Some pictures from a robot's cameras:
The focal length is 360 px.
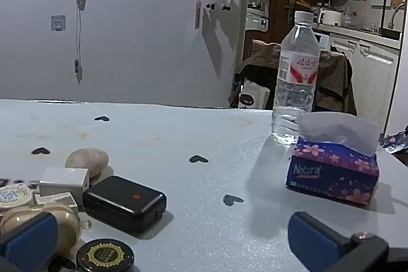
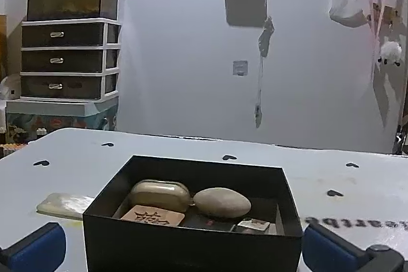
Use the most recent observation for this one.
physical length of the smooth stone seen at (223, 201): 6.9 cm
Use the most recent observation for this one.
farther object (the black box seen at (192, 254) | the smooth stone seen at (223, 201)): The smooth stone
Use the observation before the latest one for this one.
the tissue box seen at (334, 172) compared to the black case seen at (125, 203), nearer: The black case
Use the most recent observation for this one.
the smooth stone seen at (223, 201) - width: 3.7 cm
